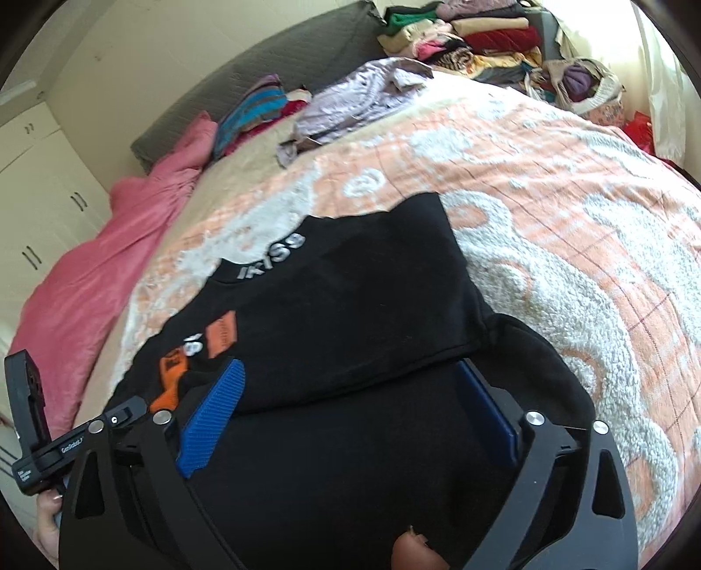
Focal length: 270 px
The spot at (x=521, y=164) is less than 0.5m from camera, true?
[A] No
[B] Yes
[B]
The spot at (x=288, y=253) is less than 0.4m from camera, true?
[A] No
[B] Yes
[B]
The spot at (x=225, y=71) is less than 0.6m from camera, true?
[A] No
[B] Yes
[A]
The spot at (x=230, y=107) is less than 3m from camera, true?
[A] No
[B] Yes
[B]
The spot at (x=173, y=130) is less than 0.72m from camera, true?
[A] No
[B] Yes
[A]
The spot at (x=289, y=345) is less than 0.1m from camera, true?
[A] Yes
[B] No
[B]
